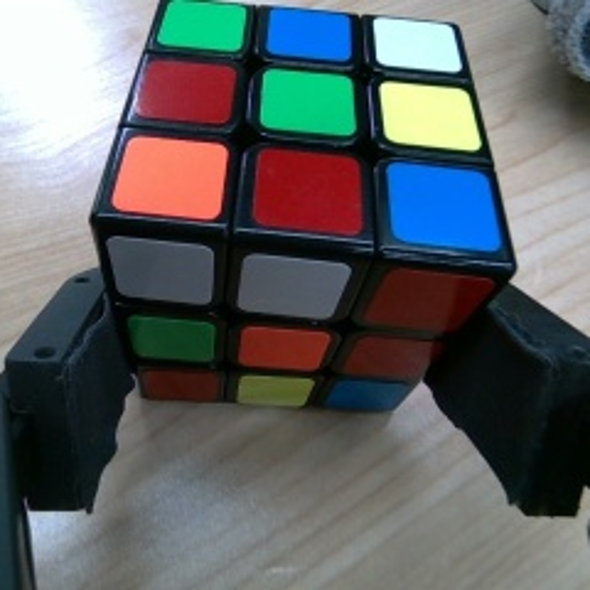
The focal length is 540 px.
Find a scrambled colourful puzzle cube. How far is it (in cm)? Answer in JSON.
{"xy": [296, 210], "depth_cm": 6.3}
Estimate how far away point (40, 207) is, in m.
0.142
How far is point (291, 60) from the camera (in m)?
0.076
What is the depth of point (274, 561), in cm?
9.9
